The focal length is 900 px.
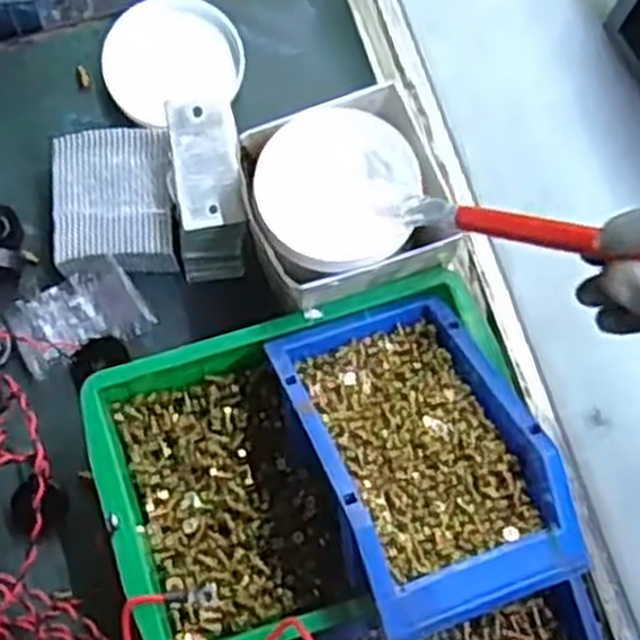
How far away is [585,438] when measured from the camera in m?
0.619

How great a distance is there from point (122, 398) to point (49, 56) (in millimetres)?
277

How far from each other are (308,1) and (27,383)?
343 millimetres

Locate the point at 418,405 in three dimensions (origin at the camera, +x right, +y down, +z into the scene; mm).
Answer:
(56, 49, 520)

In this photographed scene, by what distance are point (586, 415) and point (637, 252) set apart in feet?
0.767

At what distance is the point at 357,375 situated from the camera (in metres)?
0.535

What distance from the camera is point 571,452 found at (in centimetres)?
61.6

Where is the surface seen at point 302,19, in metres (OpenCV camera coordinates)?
(-0.014, -0.219, 0.667)

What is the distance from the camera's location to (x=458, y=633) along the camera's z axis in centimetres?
52.4

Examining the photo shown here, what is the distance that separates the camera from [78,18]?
26.85 inches

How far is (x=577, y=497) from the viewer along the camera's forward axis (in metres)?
0.612

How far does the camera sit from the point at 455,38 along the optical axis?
701 millimetres

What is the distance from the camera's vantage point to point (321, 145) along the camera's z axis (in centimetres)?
53.7

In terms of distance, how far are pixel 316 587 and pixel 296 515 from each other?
4.4 centimetres

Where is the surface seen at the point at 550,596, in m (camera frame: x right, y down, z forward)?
(0.133, 0.162, 0.530)

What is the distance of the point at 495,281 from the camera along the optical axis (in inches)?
25.64

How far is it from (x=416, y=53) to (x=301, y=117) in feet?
0.664
